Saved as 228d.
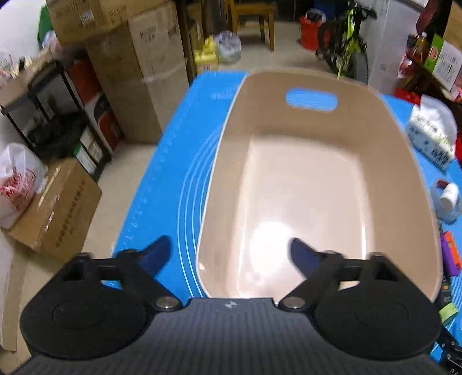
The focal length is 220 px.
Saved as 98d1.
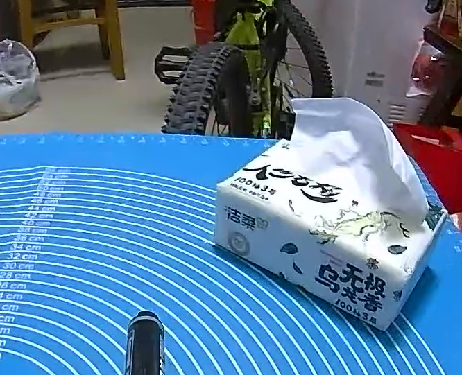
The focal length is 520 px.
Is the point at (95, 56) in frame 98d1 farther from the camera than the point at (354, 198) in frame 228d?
Yes.
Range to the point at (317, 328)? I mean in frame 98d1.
11.9 inches.
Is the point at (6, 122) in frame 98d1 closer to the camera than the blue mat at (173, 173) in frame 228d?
No.
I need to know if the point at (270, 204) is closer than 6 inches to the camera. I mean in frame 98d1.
No.
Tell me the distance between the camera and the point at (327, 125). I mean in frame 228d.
12.6 inches.
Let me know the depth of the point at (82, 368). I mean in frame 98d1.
10.2 inches.
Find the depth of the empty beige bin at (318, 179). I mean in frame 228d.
11.7 inches.
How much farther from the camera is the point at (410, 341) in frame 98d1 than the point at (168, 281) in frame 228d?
2.7 inches.
